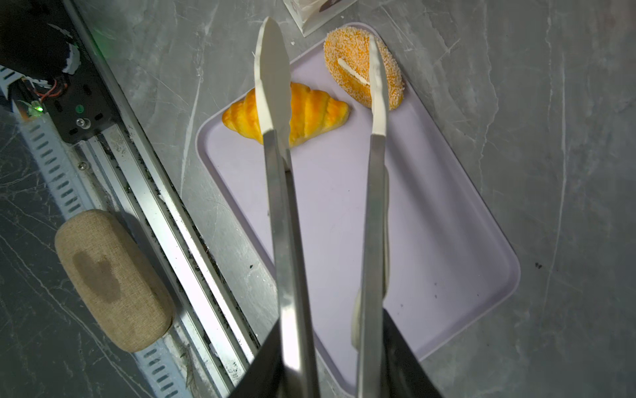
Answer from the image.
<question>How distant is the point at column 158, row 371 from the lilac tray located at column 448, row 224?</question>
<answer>40.6 cm</answer>
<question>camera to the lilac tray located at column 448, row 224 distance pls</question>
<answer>29.0 cm</answer>
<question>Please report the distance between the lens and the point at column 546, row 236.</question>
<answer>29.5 cm</answer>
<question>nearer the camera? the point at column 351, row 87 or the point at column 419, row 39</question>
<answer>the point at column 351, row 87</answer>
